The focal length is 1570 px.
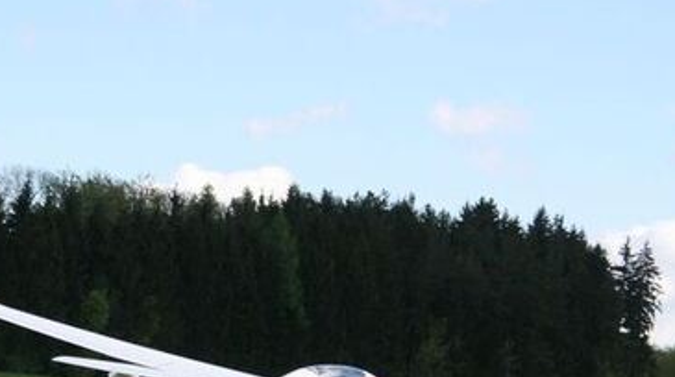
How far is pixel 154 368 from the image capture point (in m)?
28.2

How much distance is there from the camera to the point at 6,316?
28764 millimetres

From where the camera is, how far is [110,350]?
29371mm

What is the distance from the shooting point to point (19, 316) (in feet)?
95.2
